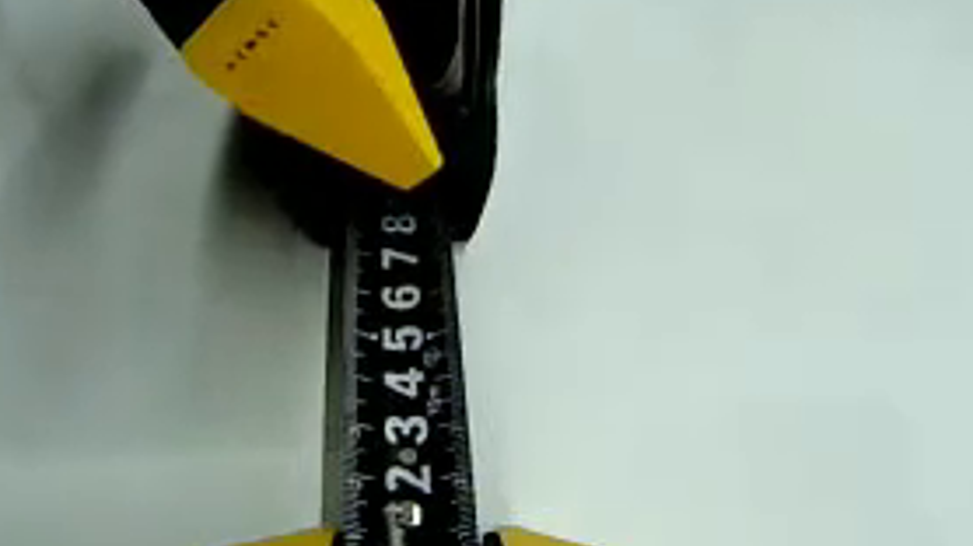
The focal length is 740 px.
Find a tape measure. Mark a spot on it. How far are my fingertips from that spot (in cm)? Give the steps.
Where the fingertips would meet: pixel (441, 505), depth ≈ 12.5 cm
Tape measure: pixel (404, 516), depth ≈ 11.2 cm
Forward = object depth − fingertip depth = 11.2 − 12.5 = -1.3 cm
Right of the fingertips ≈ -0.6 cm
Down from the fingertips ≈ -0.5 cm
Distance = √(forward² + right² + down²) = √((-1.3)² + (-0.6)² + (-0.5)²) = 1.5 cm
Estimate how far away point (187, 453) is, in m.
0.140
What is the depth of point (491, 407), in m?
0.150
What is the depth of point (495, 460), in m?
0.141
